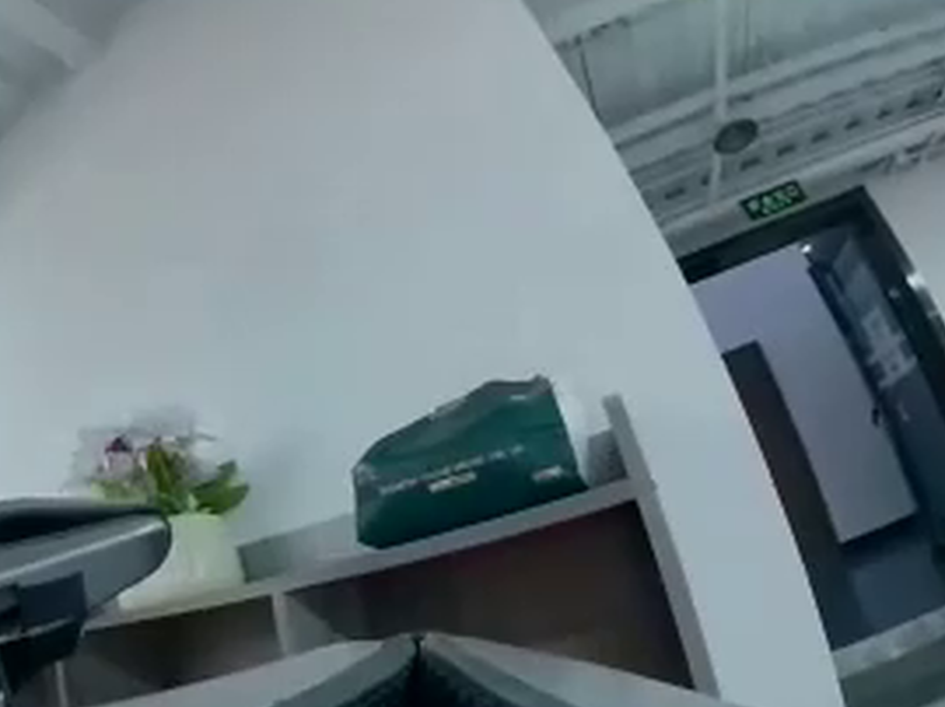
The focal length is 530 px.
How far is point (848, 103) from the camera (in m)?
2.18
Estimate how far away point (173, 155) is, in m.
0.81
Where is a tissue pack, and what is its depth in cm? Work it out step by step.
Position in the image: (474, 460)
Opposite edges: (354, 494), (565, 427)
Size in pixels = sqrt((565 - 354)**2 + (494 - 427)**2) = 221 px
Physical size ~ 15.5 cm
Depth = focal length * physical size / size in pixels = 530 * 15.5 / 221 = 37.2 cm
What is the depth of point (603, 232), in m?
0.47
